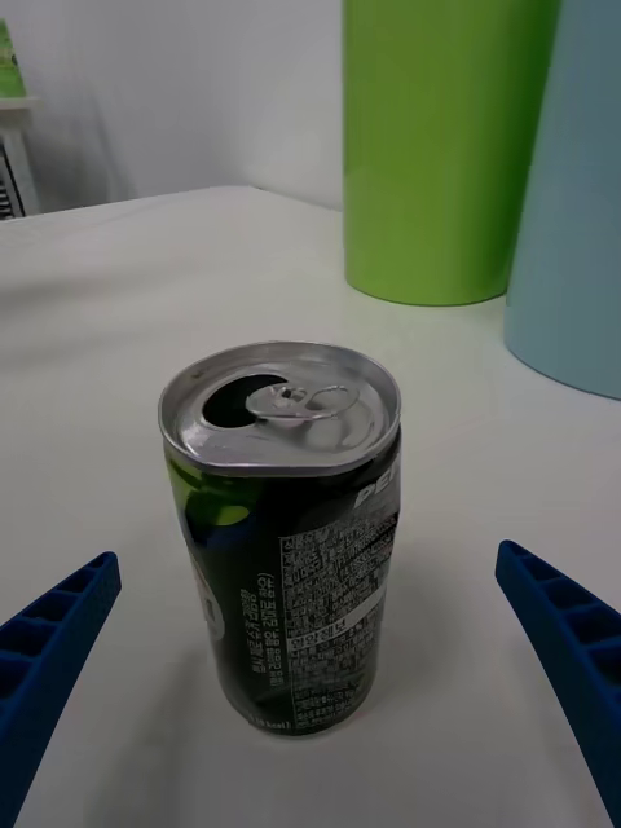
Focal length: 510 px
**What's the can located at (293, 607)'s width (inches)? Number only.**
2.0

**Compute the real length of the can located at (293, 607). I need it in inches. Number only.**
4.4

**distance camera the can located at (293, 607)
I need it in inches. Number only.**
4.3

